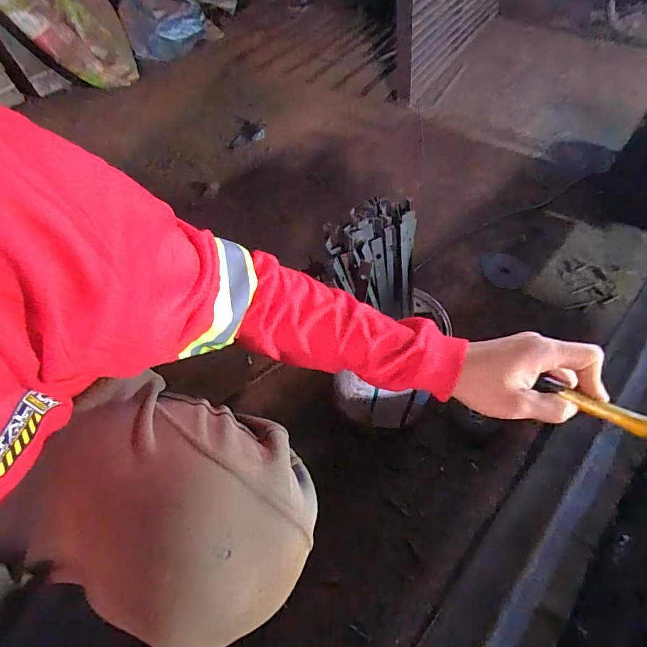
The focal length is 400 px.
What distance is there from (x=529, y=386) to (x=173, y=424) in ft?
0.91

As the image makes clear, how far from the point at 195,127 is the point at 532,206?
996mm

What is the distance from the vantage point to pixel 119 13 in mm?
1395

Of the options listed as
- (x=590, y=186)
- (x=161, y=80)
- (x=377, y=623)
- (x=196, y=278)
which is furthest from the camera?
(x=161, y=80)

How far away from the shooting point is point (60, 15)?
1.26 metres

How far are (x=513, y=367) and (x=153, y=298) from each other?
0.27 meters

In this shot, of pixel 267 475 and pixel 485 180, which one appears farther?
pixel 485 180

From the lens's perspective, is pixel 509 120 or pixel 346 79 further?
pixel 346 79

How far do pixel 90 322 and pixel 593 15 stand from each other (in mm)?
2415

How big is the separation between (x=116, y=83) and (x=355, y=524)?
149.8 cm

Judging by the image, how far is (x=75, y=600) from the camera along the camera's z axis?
0.52m

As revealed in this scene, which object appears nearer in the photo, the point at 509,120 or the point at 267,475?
the point at 267,475

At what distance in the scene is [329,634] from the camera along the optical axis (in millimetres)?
537

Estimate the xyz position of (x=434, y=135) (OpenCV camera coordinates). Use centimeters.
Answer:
(33.6, -56.9, 121.3)

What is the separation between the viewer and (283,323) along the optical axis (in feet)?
1.19

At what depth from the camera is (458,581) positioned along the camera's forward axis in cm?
55.3

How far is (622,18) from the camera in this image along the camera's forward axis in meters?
1.72

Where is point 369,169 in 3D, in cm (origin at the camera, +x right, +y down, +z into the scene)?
(13.0, -43.4, 113.4)

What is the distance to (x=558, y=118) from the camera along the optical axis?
4.072 ft

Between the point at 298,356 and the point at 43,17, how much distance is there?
4.641 ft

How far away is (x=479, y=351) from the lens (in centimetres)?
34.4

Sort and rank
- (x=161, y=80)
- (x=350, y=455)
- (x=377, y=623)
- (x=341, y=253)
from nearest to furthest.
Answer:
1. (x=341, y=253)
2. (x=377, y=623)
3. (x=350, y=455)
4. (x=161, y=80)

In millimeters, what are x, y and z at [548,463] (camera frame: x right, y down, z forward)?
(258, 160, 459)
